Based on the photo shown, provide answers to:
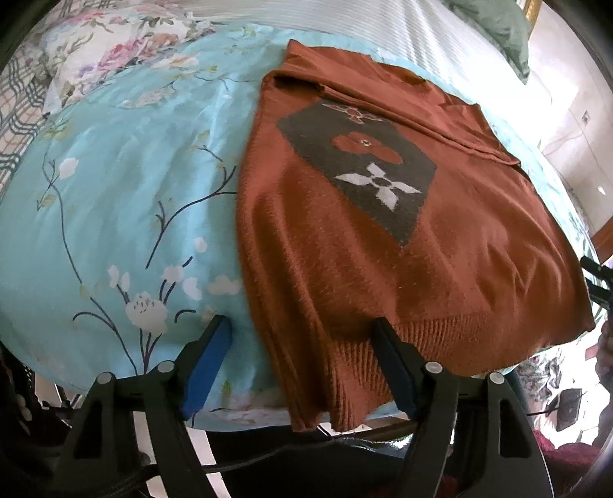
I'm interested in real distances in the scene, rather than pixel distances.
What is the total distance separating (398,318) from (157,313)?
12.6cm

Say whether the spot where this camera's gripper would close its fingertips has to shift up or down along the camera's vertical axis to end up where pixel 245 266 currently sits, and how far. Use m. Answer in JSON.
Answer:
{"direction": "up", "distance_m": 0.030}

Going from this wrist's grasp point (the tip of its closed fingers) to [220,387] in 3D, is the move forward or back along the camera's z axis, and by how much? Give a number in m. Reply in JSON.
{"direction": "back", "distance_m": 0.022}

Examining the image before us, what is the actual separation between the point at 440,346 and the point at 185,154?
22.1 cm

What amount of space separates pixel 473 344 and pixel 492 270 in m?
0.074

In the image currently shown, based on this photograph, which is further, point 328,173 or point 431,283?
point 328,173

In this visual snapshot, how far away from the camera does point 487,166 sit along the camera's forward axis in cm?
26.7

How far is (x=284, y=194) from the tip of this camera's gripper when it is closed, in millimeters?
76

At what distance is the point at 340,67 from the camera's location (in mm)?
293

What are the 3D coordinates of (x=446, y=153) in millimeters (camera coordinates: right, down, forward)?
(186, -134, 241)

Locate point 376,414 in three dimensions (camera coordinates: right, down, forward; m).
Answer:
(0.049, 0.102, 0.123)

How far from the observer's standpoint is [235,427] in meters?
0.116

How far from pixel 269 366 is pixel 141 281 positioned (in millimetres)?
80

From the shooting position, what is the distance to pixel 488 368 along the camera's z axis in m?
0.120

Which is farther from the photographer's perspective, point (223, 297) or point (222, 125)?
point (222, 125)

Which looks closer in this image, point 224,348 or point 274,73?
point 224,348

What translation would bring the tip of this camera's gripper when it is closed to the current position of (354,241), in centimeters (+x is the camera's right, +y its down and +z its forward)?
(3.0, -4.4, 0.2)

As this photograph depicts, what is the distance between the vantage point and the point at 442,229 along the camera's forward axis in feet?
0.503

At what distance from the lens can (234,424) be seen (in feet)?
0.377

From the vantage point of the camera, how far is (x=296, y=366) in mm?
106

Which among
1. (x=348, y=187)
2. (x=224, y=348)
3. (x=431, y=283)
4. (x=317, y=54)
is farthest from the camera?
(x=317, y=54)

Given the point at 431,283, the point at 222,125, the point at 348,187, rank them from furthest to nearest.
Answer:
1. the point at 222,125
2. the point at 348,187
3. the point at 431,283

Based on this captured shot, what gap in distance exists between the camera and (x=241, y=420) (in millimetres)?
115

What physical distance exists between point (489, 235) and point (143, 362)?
290mm

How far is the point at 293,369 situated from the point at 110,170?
0.194 meters

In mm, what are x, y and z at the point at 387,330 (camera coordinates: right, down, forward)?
(38, 33, 98)

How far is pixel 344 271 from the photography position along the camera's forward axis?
0.124 metres
